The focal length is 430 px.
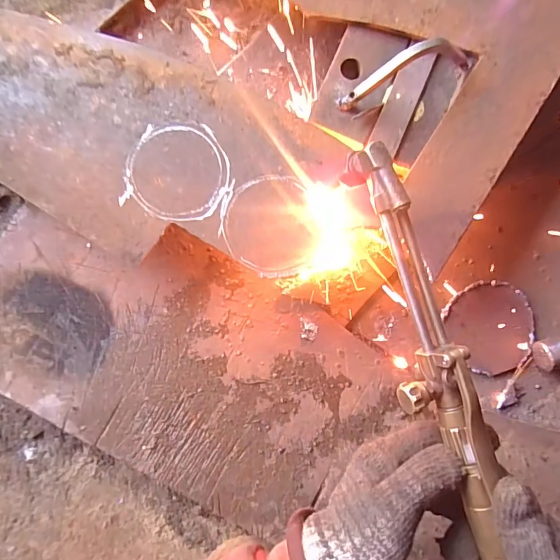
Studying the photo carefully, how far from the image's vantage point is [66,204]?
1.275ft

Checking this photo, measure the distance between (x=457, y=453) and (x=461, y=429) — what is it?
0.018m

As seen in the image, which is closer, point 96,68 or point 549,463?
point 96,68

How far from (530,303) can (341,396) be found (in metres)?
0.230

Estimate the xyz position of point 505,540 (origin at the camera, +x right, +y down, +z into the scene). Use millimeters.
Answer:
(148, 171, 281)

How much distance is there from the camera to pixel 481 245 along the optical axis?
0.467 meters

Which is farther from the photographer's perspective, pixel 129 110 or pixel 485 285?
pixel 485 285

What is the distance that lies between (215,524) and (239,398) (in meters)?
0.141

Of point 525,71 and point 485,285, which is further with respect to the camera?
point 485,285

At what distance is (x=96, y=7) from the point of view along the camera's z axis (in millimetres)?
450

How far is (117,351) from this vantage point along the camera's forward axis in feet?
1.398

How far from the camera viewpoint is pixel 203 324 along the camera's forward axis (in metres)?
0.435

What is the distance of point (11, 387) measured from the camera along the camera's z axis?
41.2 centimetres

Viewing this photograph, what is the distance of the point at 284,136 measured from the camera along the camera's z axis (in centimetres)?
39.4

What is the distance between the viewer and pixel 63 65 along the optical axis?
0.394m

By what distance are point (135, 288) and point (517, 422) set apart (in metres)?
0.419

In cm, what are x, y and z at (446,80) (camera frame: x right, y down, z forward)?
(16.1, -19.3, 41.6)

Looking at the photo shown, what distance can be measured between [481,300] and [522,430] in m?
0.141

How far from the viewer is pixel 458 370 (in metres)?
0.290

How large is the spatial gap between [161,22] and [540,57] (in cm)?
38.3

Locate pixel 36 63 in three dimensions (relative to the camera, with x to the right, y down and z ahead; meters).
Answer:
(-0.224, -0.199, 0.394)
